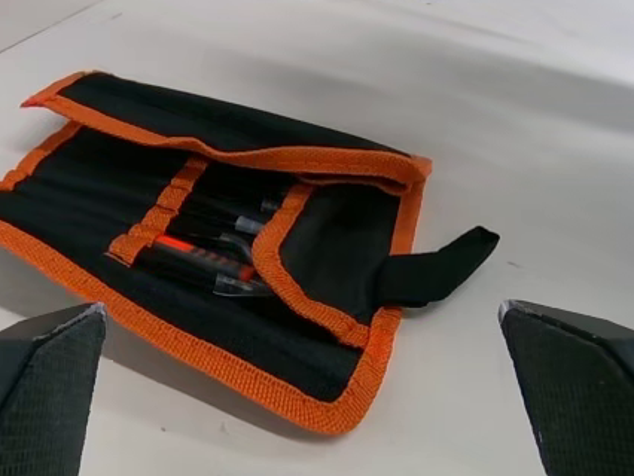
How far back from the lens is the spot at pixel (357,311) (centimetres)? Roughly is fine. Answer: Somewhere near 20 centimetres.
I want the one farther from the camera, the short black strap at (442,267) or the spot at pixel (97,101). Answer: The spot at pixel (97,101) is the more distant one.
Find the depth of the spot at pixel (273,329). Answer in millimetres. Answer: Its depth is about 188 millimetres.
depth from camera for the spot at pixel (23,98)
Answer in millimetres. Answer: About 277 millimetres.
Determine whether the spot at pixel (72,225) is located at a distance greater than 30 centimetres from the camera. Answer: no
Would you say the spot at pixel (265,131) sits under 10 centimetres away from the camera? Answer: no
